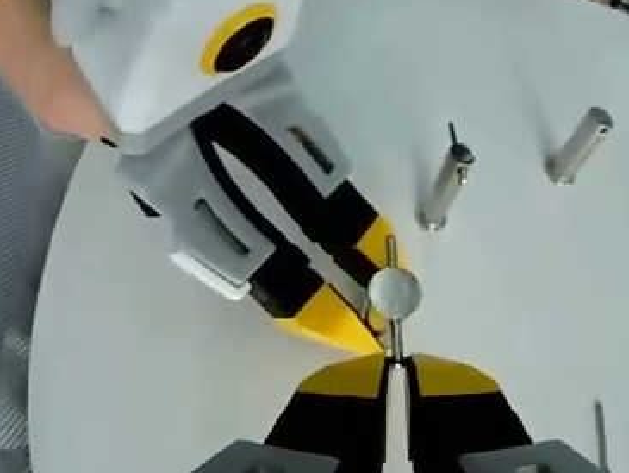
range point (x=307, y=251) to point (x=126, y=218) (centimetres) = 12.3
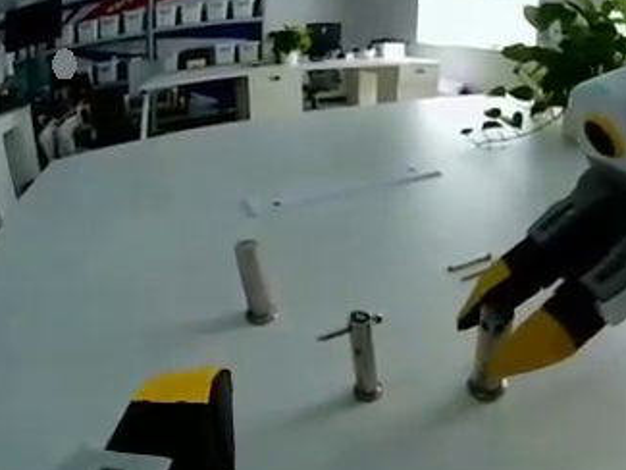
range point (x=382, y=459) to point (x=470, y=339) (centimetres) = 12.0
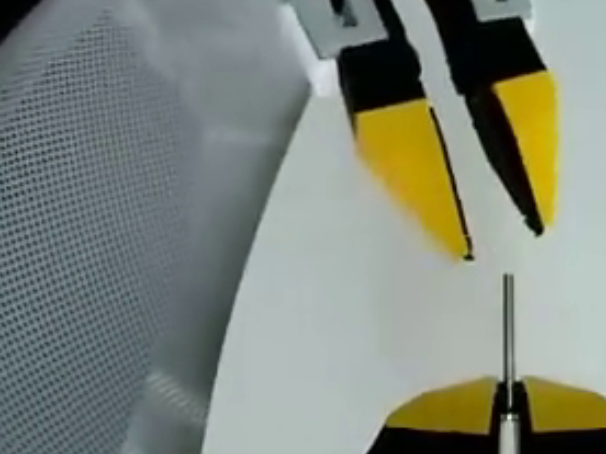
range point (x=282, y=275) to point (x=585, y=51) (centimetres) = 25.7
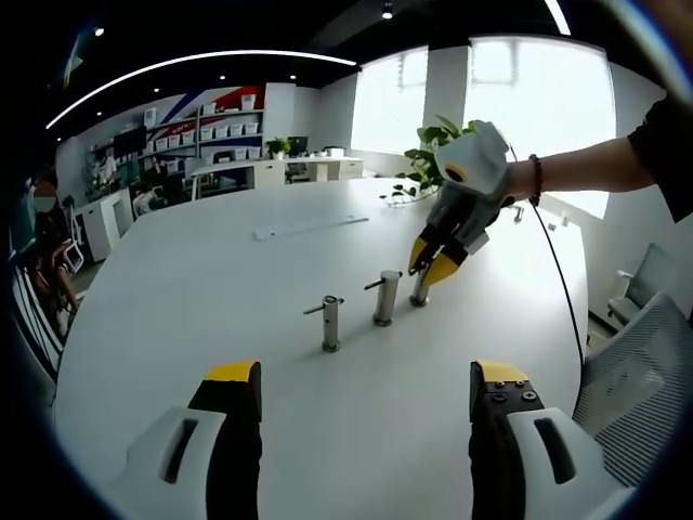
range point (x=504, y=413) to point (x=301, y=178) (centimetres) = 448.0
